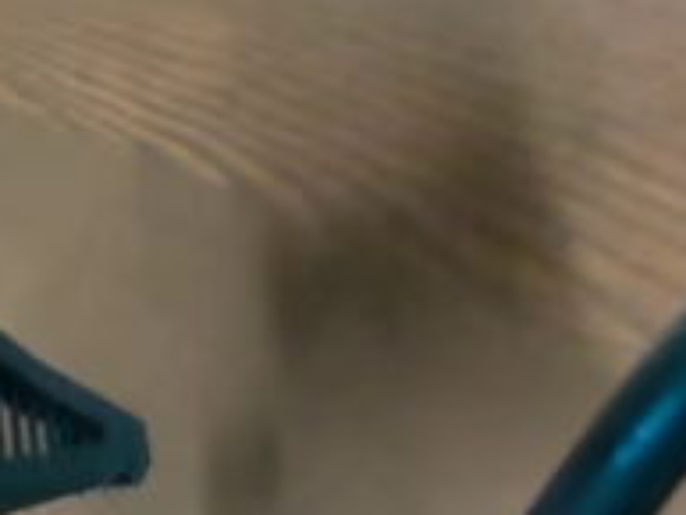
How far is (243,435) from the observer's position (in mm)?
475

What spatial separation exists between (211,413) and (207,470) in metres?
0.025

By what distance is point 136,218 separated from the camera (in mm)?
568

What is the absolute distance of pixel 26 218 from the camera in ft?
2.018

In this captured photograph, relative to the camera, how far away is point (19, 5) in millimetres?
713

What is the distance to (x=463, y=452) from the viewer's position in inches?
16.54

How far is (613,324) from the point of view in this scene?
0.413 m

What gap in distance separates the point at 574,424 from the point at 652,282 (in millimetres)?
58

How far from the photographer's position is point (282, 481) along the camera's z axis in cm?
45.5

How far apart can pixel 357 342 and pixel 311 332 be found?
0.024 m

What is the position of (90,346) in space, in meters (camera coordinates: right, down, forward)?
(-0.121, 0.043, 0.545)

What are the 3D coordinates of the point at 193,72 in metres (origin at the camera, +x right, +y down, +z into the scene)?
(-0.077, -0.094, 0.594)

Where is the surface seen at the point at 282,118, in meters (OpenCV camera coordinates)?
(-0.029, -0.065, 0.546)

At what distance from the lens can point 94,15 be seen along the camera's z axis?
2.175 ft

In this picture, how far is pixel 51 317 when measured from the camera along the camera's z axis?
57.0 cm
